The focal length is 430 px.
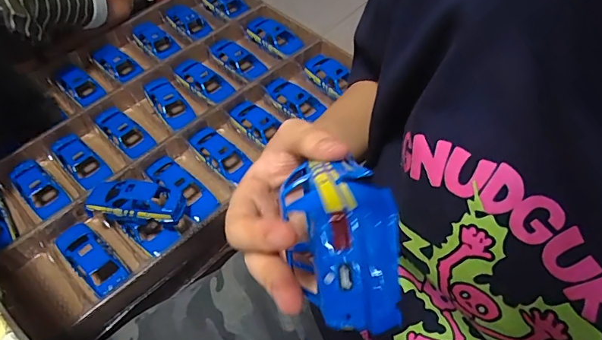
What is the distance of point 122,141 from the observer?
2.290ft

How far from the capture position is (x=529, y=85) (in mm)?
217

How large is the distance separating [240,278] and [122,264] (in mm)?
160

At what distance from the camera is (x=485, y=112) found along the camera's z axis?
0.795 feet

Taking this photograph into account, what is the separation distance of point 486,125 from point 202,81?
582mm

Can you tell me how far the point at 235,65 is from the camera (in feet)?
2.602

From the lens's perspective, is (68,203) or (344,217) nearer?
(344,217)

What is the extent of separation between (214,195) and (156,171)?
96mm

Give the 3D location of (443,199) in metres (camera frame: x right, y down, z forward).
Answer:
(0.088, 0.019, 0.274)

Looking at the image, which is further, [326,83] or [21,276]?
[326,83]

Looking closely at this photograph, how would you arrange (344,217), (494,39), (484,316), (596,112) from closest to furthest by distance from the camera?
(344,217)
(596,112)
(494,39)
(484,316)

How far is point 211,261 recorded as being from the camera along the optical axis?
2.076ft

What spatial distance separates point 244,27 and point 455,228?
665 millimetres

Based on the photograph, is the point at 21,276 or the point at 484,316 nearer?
the point at 484,316

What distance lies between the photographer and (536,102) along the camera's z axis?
0.710ft

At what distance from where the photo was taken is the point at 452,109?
0.257m

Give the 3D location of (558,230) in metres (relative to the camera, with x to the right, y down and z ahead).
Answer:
(0.131, 0.031, 0.230)

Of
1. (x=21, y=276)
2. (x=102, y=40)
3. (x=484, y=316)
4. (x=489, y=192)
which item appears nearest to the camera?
(x=489, y=192)

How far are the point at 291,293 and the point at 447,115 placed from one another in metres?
0.157

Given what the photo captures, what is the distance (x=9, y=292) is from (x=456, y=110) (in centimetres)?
58.1

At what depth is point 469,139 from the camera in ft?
0.837

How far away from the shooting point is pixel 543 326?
248 mm

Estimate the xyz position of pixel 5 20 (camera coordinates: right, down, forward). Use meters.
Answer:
(-0.414, -0.208, 0.587)
